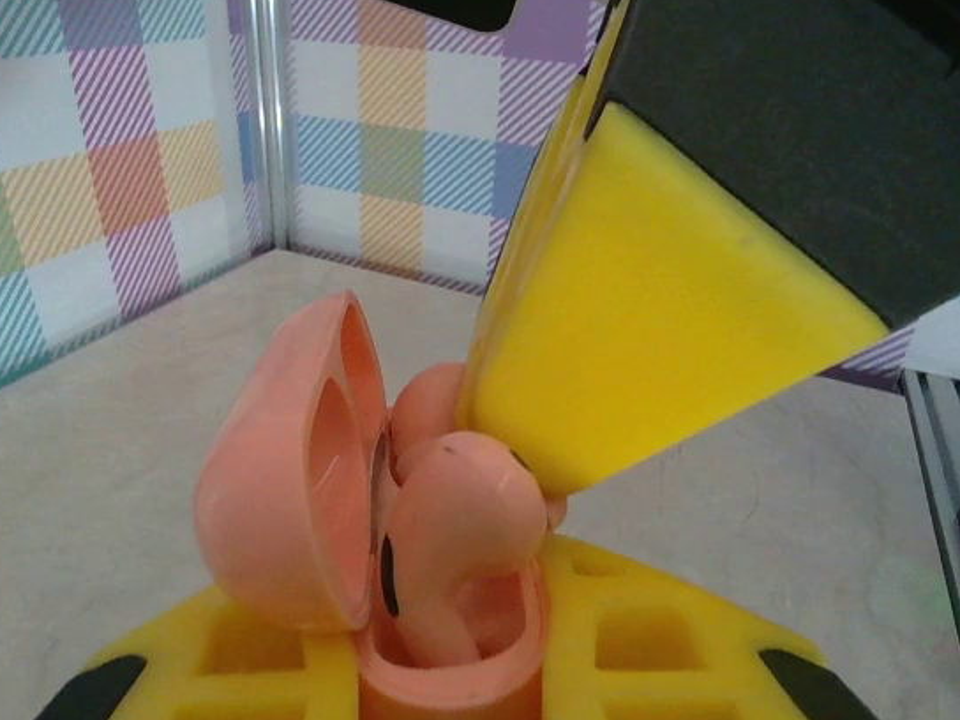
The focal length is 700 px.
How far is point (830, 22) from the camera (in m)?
0.071
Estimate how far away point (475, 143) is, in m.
0.777
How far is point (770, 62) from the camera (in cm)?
6.9
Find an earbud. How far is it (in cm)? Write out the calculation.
Location: (466, 521)
Opposite edges: (387, 529), (514, 571)
Apparent size = √((514 − 387)² + (571 − 529)²) = 134 px
Physical size ≈ 1.3 cm
Distance from the camera = focal length × physical size ÷ apparent size = 700 × 1.3 ÷ 134 = 6.8 cm
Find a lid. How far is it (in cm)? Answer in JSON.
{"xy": [283, 495], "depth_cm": 5.6}
